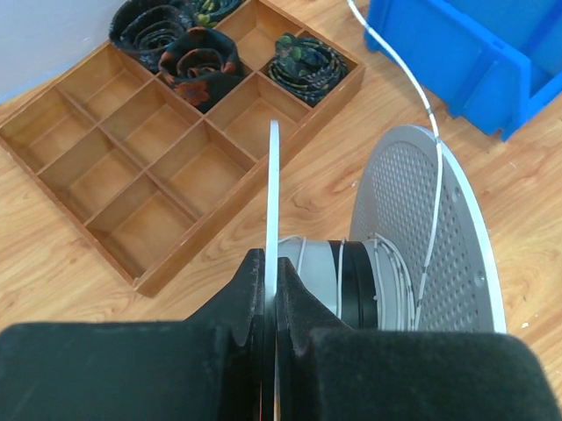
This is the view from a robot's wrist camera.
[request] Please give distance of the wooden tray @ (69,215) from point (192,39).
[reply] 24 centimetres
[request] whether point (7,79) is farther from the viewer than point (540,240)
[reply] Yes
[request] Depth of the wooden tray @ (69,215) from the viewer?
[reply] 37 centimetres
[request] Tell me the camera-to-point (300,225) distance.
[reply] 41 centimetres
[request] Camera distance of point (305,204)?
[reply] 42 centimetres
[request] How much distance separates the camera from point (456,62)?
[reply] 41 centimetres
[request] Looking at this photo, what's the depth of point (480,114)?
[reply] 43 centimetres
